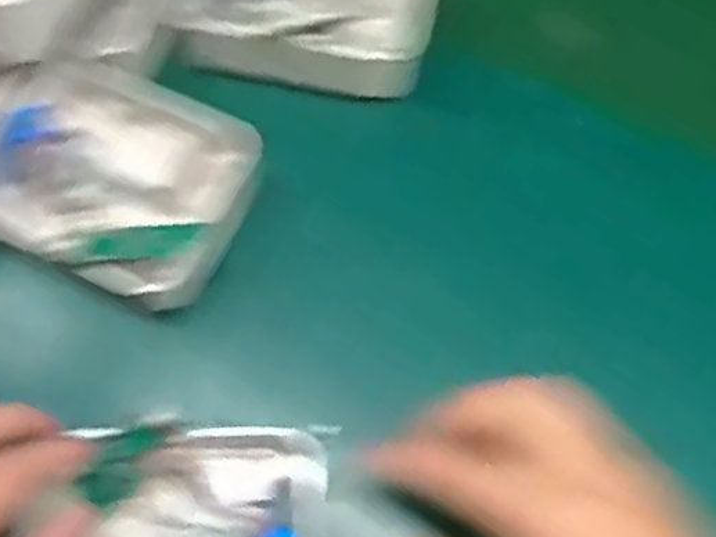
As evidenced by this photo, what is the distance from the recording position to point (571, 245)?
0.665 meters

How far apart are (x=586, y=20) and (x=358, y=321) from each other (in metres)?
0.273

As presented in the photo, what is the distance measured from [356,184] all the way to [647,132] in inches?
8.19

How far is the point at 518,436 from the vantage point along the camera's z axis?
13.50 inches

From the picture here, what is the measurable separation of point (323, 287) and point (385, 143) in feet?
0.385

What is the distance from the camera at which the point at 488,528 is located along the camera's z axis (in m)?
0.342

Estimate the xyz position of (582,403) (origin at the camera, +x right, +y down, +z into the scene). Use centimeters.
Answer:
(8.6, 5.2, 35.3)

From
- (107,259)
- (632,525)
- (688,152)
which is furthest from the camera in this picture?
(688,152)

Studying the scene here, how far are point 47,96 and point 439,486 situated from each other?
0.286m

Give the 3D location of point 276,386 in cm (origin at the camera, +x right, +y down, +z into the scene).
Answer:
(-6.2, 9.0, 68.0)

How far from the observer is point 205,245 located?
43.8 centimetres

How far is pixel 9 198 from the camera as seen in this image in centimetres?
45.6

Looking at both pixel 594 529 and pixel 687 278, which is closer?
pixel 594 529

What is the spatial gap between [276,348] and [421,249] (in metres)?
0.132

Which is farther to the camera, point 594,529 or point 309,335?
point 309,335

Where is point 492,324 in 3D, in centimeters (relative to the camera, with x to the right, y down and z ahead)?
(10.0, 4.2, 67.9)

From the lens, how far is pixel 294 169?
0.642m

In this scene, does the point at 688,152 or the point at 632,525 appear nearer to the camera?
the point at 632,525

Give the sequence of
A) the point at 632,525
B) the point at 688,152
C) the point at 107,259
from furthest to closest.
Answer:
the point at 688,152 → the point at 107,259 → the point at 632,525

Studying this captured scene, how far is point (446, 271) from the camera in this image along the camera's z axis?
2.232ft

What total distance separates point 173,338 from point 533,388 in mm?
356

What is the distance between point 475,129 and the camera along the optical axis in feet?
2.170

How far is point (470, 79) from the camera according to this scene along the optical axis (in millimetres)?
651
